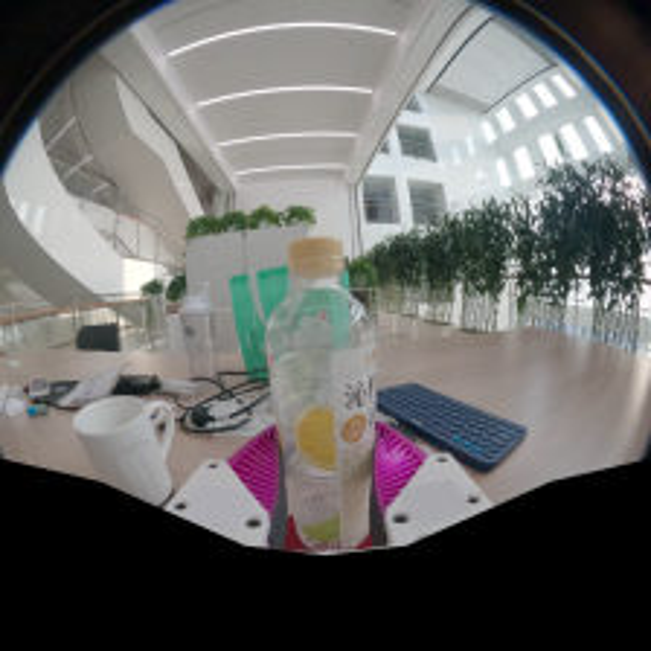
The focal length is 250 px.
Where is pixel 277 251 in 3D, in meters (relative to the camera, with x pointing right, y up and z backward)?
(-0.551, 0.837, -2.812)

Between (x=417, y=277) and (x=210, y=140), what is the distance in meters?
6.70

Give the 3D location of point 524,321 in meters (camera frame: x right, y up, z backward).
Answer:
(1.995, 0.031, -1.963)

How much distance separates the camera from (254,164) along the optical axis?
7396 mm

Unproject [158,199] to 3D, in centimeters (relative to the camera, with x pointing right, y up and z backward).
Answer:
(-421.0, 315.2, -475.6)

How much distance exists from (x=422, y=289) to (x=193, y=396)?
393.8 cm

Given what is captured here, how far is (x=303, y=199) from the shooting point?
7.53 meters

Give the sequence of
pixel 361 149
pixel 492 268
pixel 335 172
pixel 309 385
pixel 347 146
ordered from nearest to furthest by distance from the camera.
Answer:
pixel 309 385
pixel 492 268
pixel 361 149
pixel 347 146
pixel 335 172

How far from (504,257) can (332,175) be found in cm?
698.5

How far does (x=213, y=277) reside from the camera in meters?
2.77

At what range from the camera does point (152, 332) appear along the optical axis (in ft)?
9.95

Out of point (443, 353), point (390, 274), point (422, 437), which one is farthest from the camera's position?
point (390, 274)

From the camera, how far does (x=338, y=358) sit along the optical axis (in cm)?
10.8

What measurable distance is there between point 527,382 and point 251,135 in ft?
27.26

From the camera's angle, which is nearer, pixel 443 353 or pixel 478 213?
pixel 443 353

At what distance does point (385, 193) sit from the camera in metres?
6.87

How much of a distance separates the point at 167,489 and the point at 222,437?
154 mm

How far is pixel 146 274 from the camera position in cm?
449.6

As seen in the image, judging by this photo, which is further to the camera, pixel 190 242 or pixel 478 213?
pixel 190 242

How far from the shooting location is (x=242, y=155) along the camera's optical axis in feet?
22.17

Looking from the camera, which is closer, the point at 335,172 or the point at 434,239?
the point at 434,239

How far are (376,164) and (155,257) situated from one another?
6.94m

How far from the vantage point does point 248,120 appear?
4.97 meters
